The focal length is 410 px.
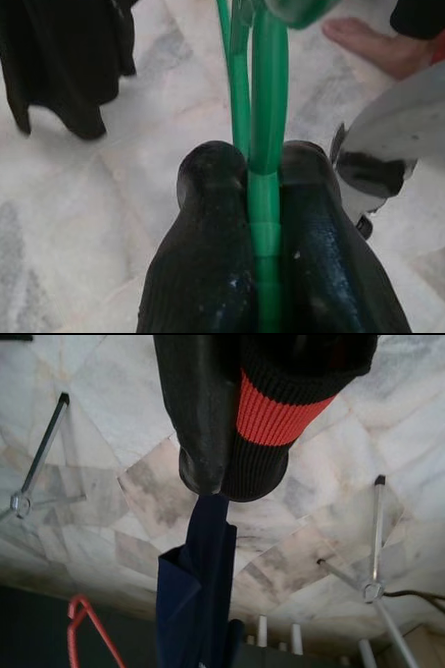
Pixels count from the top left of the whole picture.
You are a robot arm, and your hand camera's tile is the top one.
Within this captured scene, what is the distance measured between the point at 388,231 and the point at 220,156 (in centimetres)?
88.3

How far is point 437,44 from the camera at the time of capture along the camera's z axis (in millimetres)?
1005

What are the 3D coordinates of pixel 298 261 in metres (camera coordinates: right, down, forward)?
(0.011, 0.014, 0.062)

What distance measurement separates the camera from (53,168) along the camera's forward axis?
2.533 ft

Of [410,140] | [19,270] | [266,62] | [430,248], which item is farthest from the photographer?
[430,248]

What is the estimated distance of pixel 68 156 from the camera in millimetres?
783

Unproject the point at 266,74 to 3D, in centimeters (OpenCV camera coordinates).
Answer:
(0.8, -1.6, 7.1)

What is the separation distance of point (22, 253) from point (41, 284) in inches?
2.55

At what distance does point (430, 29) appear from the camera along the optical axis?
0.821 meters

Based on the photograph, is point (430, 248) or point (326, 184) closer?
point (326, 184)

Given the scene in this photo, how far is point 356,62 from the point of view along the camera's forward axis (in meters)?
0.959

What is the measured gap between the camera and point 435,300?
0.860 m

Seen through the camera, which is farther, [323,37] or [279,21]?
[323,37]

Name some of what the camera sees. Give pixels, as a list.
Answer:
- green wire [269, 86]

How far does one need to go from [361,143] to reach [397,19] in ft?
1.805

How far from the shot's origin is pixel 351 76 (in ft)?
3.110

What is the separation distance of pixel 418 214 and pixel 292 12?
94.2 centimetres

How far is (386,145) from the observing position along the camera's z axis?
1.268 feet
